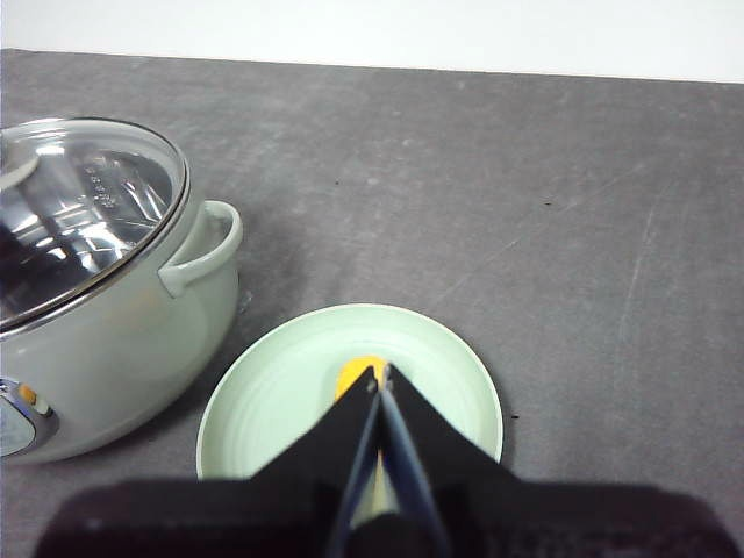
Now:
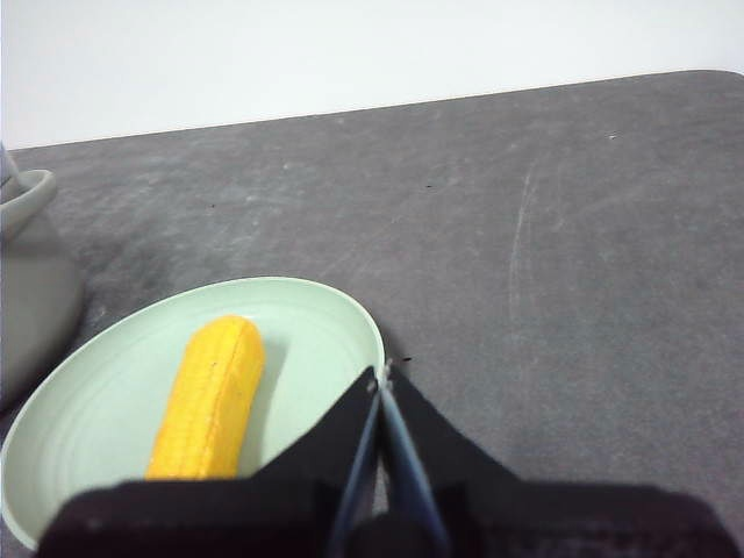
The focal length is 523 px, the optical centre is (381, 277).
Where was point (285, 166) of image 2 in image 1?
[405, 143]
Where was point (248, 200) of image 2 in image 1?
[369, 183]
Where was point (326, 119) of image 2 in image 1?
[446, 79]
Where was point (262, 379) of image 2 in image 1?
hidden
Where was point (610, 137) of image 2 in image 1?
[742, 177]
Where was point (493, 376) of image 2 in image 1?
[590, 453]
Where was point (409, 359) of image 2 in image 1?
[517, 418]
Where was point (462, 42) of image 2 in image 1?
[608, 19]
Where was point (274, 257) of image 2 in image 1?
[397, 265]
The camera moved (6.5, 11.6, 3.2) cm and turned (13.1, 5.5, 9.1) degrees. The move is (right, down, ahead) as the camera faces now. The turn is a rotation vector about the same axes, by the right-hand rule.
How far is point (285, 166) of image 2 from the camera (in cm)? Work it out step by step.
In image 1: (405, 143)
Lens distortion: small
Corrected for the turn = (405, 143) rotated by (-13.1, -5.5, -9.1) degrees = (343, 267)
Shift in y = 267 − 166 = 101 px
Pixels from centre = 267 − 277 = -10 px
Depth = (focal length × move down − pixels from centre × move ahead) / shift = (523 × 11.6 − (-10) × 3.2) / 101 = (6066.8 − (-32)) / 101 = 6098.8 / 101 = 60.4 cm
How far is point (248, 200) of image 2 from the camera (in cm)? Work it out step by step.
In image 1: (369, 183)
Lens distortion: small
Corrected for the turn = (369, 183) rotated by (-13.1, -5.5, -9.1) degrees = (314, 310)
Shift in y = 310 − 200 = 110 px
Pixels from centre = 310 − 277 = 33 px
Depth = (focal length × move down − pixels from centre × move ahead) / shift = (523 × 11.6 − 33 × 3.2) / 110 = (6066.8 − 105.6) / 110 = 5961.2 / 110 = 54.2 cm
